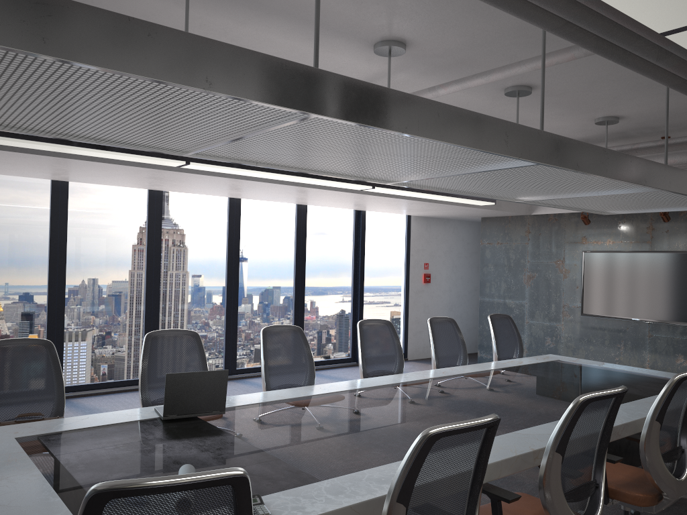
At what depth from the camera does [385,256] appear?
10170mm

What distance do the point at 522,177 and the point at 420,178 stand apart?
700 mm

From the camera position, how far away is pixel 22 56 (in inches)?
74.6

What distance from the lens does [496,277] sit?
10057 mm

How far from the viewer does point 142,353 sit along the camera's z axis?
4145 millimetres

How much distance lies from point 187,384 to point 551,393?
2.67 meters

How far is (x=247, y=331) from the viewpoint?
8.59 metres

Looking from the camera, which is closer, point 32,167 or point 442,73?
point 442,73

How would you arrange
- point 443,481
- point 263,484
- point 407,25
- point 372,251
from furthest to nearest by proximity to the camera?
point 372,251, point 407,25, point 263,484, point 443,481

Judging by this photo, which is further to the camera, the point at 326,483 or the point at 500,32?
the point at 500,32

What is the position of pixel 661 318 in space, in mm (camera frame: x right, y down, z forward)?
(4182, 799, 7832)

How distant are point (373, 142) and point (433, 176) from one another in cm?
114

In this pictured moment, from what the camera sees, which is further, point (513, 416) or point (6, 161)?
point (6, 161)

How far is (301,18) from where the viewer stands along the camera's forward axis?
4.07 m

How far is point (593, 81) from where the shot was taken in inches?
207

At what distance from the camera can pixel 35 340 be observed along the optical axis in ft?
12.2

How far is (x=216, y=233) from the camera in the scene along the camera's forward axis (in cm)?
828

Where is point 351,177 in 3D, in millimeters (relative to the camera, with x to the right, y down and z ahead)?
(56, -580, 4301)

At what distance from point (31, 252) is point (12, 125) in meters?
4.44

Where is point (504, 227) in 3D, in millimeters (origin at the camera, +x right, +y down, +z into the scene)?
(2700, -500, 9956)

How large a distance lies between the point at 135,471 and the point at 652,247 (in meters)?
7.54

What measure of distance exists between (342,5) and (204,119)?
5.44 ft

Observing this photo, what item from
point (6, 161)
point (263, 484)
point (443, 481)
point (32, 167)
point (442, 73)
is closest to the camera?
point (443, 481)
